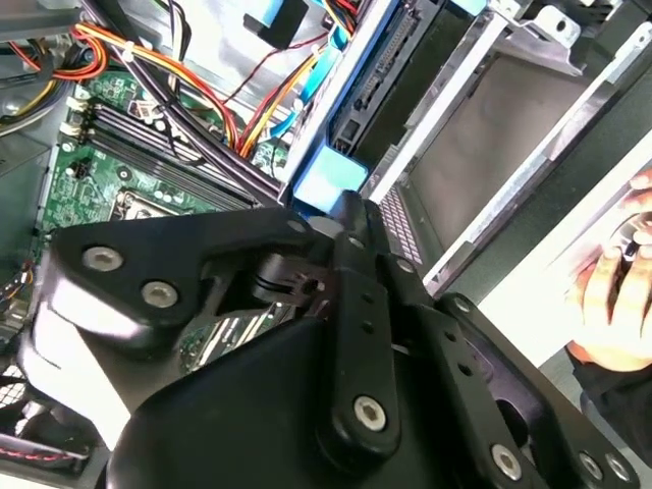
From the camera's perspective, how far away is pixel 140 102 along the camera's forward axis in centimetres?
27.4

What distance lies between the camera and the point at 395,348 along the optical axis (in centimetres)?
9.6

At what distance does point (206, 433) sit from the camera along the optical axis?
2.24 inches

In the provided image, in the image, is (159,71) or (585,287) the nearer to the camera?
(159,71)

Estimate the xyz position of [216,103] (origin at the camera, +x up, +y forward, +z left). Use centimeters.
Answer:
(7.9, 22.7, 6.1)

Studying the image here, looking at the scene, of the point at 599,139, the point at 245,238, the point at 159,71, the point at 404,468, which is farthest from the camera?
the point at 159,71

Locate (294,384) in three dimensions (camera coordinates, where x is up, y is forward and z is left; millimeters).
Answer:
(-25, 72, 5)

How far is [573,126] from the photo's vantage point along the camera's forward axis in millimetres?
148

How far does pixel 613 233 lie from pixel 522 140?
242mm

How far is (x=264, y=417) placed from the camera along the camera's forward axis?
0.063 metres

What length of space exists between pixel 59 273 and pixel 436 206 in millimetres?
229

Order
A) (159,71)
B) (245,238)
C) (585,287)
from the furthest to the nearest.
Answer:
(585,287) → (159,71) → (245,238)

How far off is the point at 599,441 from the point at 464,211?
0.155m

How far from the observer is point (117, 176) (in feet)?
1.055

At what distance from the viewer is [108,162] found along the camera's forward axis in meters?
0.316

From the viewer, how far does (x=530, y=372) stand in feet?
0.321

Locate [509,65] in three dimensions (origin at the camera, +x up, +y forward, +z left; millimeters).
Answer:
(108, 245, -113)

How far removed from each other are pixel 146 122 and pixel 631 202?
399 millimetres

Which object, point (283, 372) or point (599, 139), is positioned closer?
point (283, 372)

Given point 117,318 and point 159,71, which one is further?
point 159,71

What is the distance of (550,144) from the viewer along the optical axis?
0.152 meters

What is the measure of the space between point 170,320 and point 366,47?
0.130 metres
